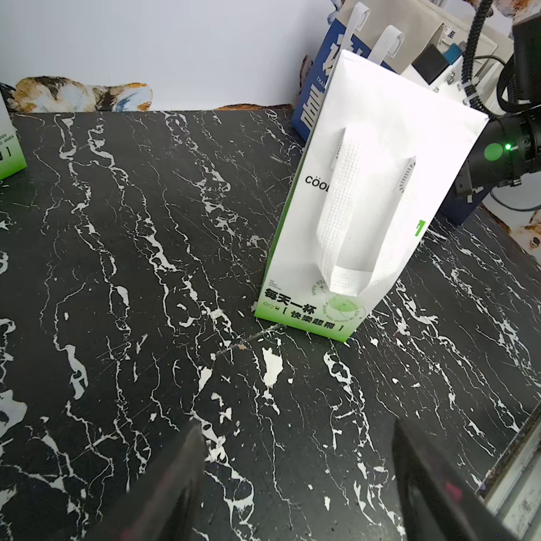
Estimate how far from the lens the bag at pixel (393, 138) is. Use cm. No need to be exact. Looks like 22 centimetres.
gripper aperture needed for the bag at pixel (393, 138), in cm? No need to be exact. My estimate is 12 centimetres.
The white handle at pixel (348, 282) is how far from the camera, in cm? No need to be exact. The camera is 27 centimetres from the white handle at pixel (348, 282).
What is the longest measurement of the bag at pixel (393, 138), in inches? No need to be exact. About 10 inches, I think.
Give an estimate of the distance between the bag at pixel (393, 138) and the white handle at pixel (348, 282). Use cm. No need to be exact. Looks like 12 centimetres.
